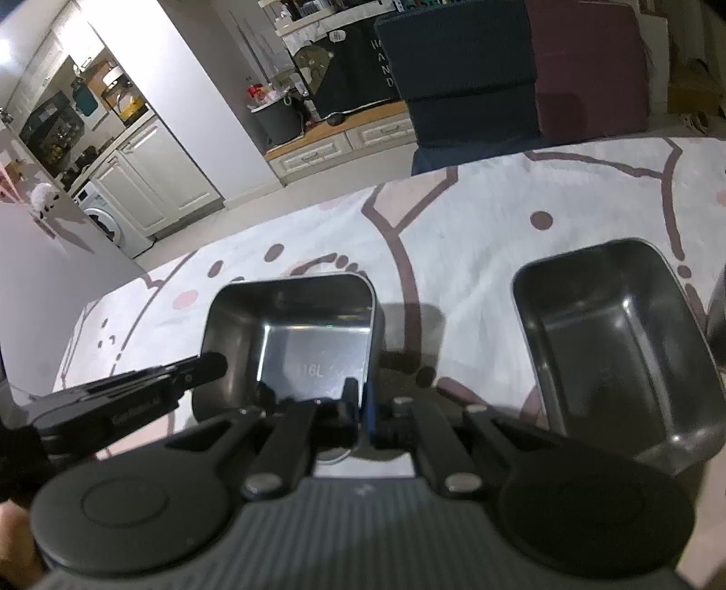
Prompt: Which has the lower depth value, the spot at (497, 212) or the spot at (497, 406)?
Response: The spot at (497, 406) is closest.

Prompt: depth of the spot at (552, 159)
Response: 10.7 inches from the camera.

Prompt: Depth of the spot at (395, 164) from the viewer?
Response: Its depth is about 66.5 inches.

